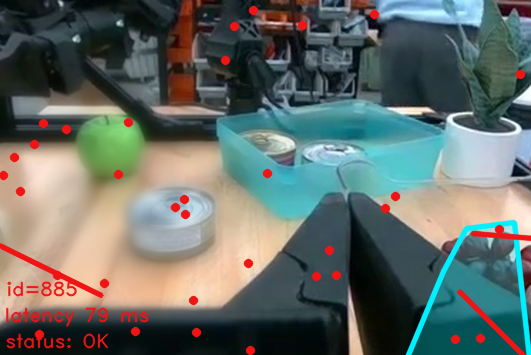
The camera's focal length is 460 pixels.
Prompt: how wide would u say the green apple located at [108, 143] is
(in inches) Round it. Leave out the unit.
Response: 3

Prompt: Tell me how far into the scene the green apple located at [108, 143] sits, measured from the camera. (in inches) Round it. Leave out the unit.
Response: 22

